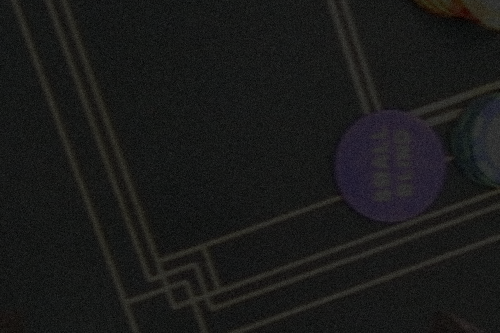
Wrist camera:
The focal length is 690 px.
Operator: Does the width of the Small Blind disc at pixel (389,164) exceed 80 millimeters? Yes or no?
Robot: no
